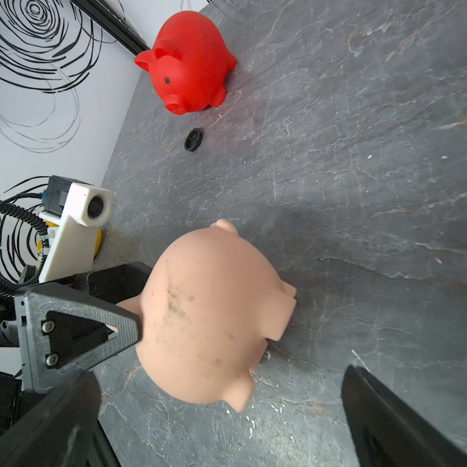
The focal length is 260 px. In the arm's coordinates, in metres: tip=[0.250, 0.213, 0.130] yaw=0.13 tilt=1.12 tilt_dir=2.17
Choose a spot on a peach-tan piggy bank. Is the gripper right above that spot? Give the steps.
Peach-tan piggy bank: pixel (216, 302)
Spot straight below the gripper: (352, 380)
Error right in the picture ≈ -0.034 m
Error up in the picture ≈ 0.037 m
Picture right, in the arm's axes = (cos(yaw), sin(yaw)) = (cos(0.13), sin(0.13)) = (0.992, 0.130)
Picture up, in the arm's axes = (-sin(yaw), cos(yaw)) = (-0.130, 0.992)
Move = error right · picture right + error up · picture up = -0.034 · (0.992, 0.130) + 0.037 · (-0.130, 0.992) = (-0.039, 0.032) m
New position = tip + move = (0.250, 0.213) + (-0.039, 0.032) = (0.211, 0.245) m
Length of the move = √((-0.039)² + 0.032²) = 0.050 m
Lined up (within 0.02 m)? 0.050 ≥ 0.02, so no
